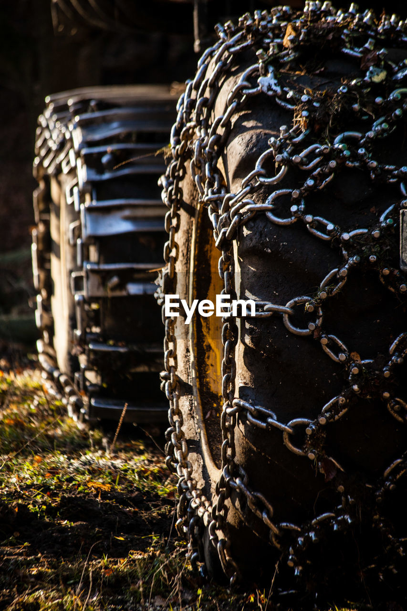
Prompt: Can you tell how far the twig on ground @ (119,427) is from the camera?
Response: about 317.6 centimeters

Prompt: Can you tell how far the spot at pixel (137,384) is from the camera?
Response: about 332.3 centimeters

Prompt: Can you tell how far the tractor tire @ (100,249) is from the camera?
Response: about 326.1 centimeters

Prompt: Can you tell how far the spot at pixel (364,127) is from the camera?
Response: about 231.9 centimeters

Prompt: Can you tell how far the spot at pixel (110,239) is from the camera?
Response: about 325.0 centimeters

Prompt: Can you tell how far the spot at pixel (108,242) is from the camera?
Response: about 325.3 centimeters

